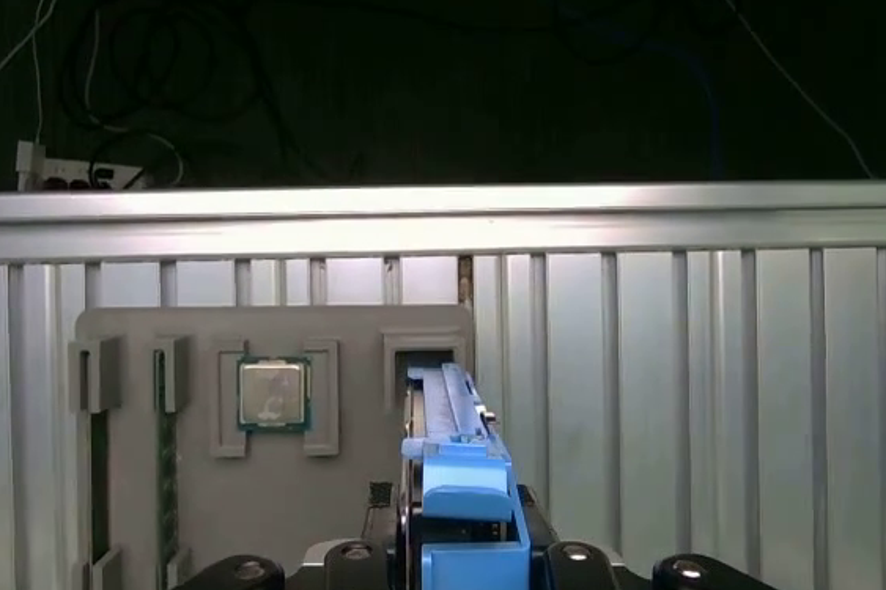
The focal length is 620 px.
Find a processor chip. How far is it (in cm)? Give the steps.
Location: (271, 383)
Endpoints: (238, 394), (307, 394)
Size in the image = 307 − 238 = 69 px
True size ≈ 3.5 cm
Distance from the camera = focal length × true size / size in the image = 620 × 3.5 / 69 = 31.4 cm
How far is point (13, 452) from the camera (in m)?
0.329
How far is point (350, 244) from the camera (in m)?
0.337
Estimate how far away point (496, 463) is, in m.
0.132
